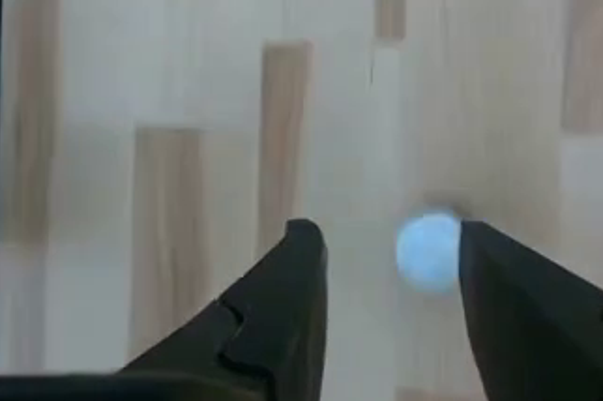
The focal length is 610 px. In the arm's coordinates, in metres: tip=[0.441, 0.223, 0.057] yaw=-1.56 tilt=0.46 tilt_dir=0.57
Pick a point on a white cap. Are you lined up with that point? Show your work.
White cap: at (427, 250)
Where the gripper would land: (430, 212)
Gap right in the image ≈ 0.000 m
Gap up in the image ≈ -0.009 m
Image right, in the arm's axes = (cos(yaw), sin(yaw)) = (cos(-1.56), sin(-1.56)) = (0.011, -1.000)
Image up, in the arm's axes = (-sin(yaw), cos(yaw)) = (1.000, 0.011)
Move = gap right × image right + gap up × image up = 0.000 × (0.011, -1.000) + (-0.009) × (1.000, 0.011) = (-0.009, 0.000) m
Target = tip + move = (0.441, 0.223) + (-0.009, 0.000) = (0.432, 0.223) m
Distance to move = √((-0.009)² + 0.000²) = 0.009 m
Lined up (within 0.02 m)? 0.009 < 0.02, so yes
